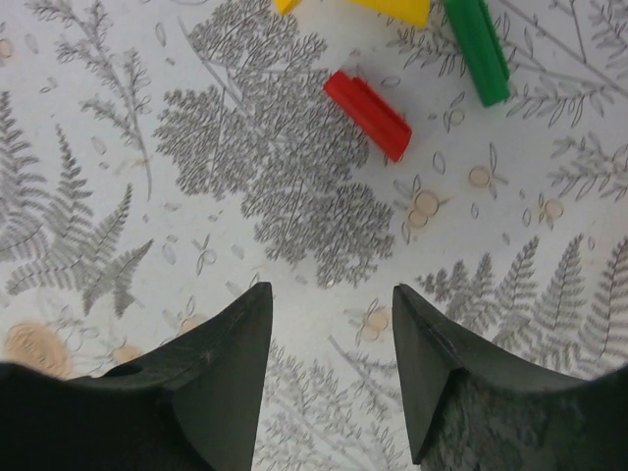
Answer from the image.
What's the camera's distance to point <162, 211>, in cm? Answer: Approximately 20.6 cm.
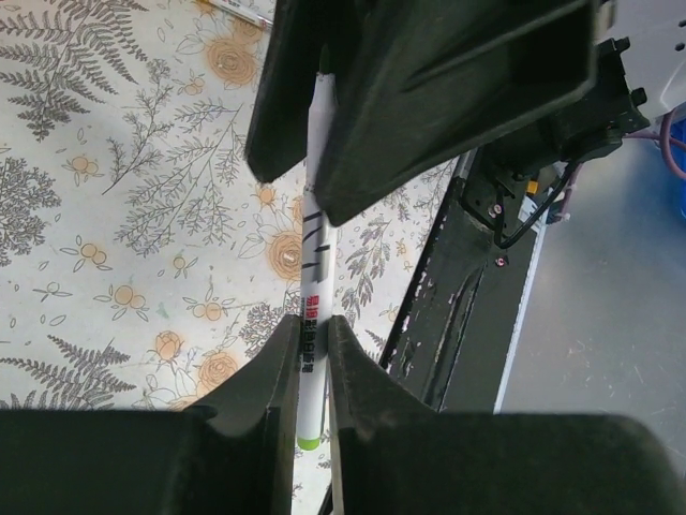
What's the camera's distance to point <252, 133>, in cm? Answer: Approximately 13.4 cm.
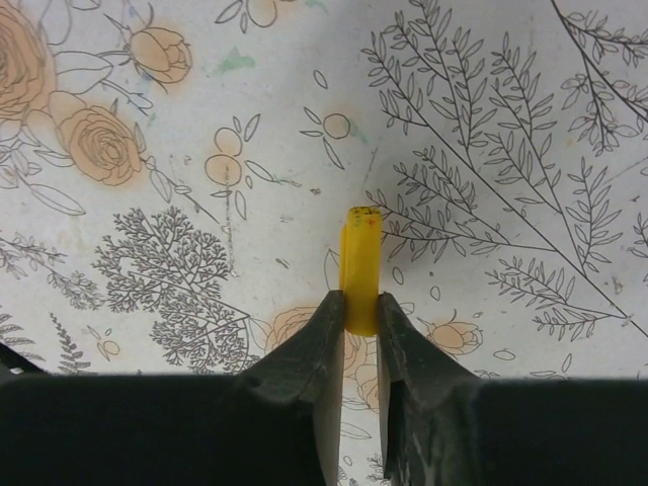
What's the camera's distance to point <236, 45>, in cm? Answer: Approximately 13.4 cm.
